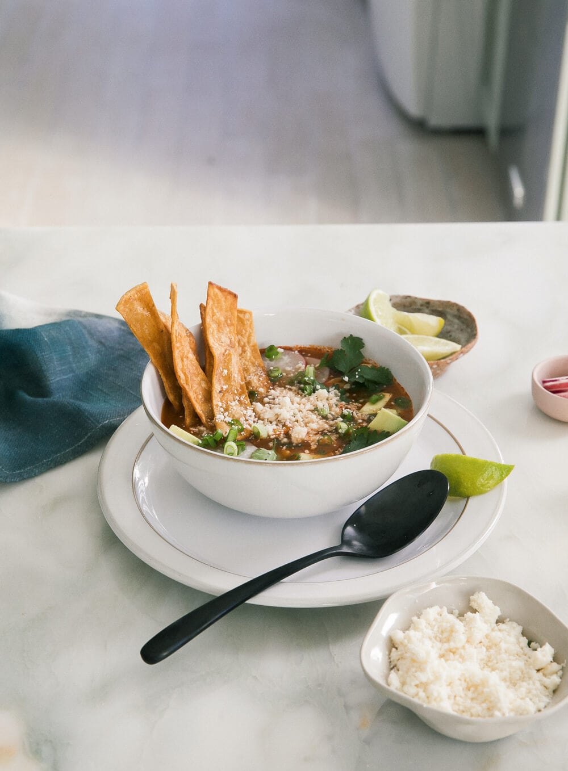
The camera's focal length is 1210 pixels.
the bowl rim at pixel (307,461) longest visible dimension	0.17 m
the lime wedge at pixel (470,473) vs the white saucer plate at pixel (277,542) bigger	the white saucer plate
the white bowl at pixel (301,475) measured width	0.15 m
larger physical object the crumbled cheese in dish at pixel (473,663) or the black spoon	the black spoon
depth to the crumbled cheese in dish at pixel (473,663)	0.62 m
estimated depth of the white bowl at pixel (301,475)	0.67 m
